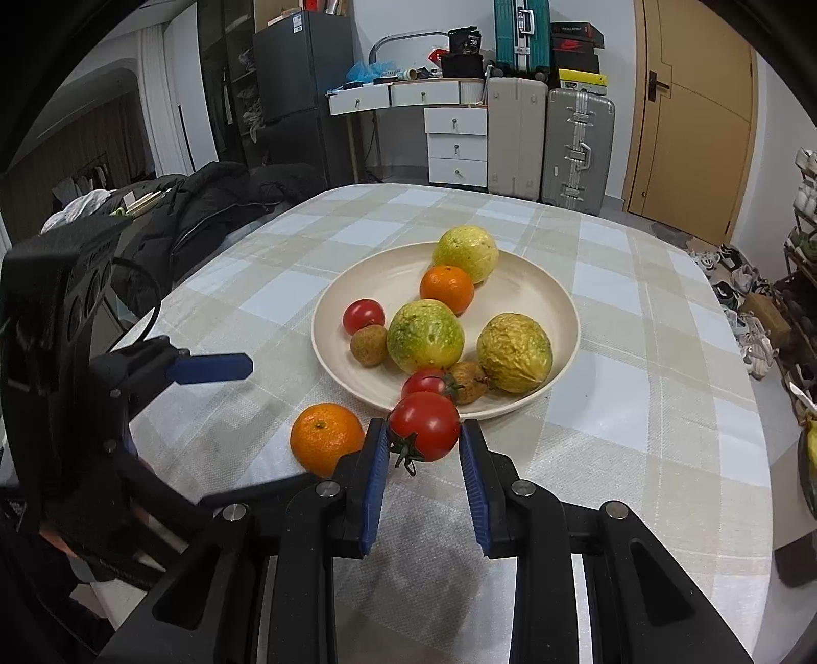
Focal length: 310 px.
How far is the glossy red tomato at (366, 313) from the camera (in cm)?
25.1
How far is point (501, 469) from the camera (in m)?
0.089
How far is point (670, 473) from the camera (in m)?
0.151
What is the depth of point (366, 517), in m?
0.071
